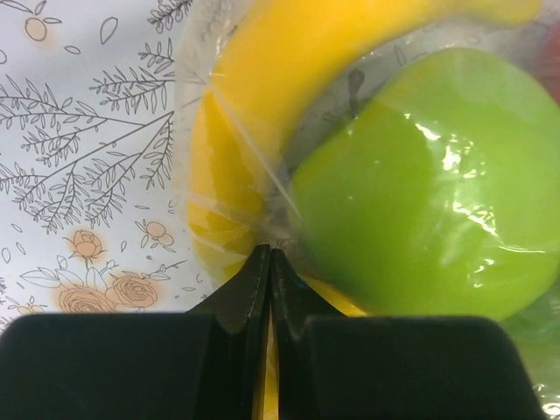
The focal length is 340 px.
| depth to the point at [253, 167] (cm) | 14.8 |
| the point at [338, 369] vs the point at [285, 30] nearer camera | point at [338, 369] |
| which nearer the point at [180, 135] or the point at [511, 199] | point at [511, 199] |
| the point at [386, 154] to the point at [285, 30] dist (cm) | 5.7 |
